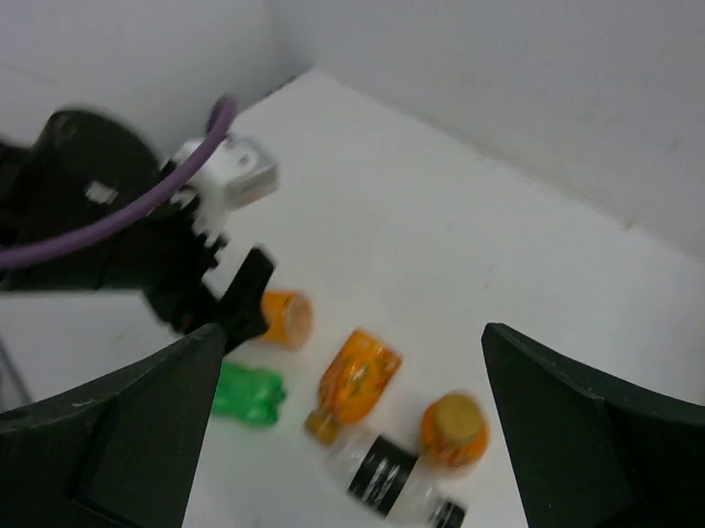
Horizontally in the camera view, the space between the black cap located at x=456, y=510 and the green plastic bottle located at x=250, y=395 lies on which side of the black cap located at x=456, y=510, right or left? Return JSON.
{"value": "left"}
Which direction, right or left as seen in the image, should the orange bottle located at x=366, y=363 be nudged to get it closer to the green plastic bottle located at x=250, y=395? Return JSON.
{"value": "left"}
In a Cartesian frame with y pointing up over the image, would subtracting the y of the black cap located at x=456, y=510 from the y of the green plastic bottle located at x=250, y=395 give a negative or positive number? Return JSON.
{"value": "positive"}
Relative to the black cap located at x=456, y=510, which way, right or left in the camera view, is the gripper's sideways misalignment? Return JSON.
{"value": "left"}
